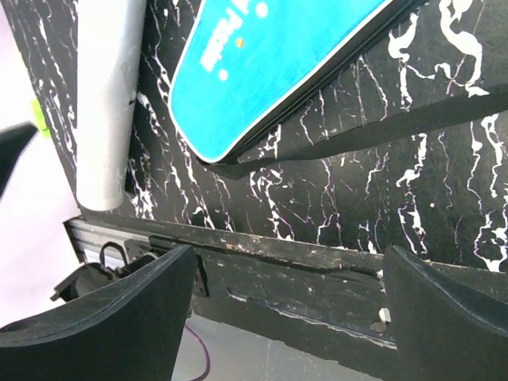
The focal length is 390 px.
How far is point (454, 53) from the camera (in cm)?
26.7
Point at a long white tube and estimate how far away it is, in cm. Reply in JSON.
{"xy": [112, 0], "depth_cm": 38.8}
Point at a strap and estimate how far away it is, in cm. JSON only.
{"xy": [461, 109], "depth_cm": 27.7}
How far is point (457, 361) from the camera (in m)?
0.083
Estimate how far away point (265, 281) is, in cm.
49.1
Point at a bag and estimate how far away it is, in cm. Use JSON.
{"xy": [210, 126], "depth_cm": 41.3}
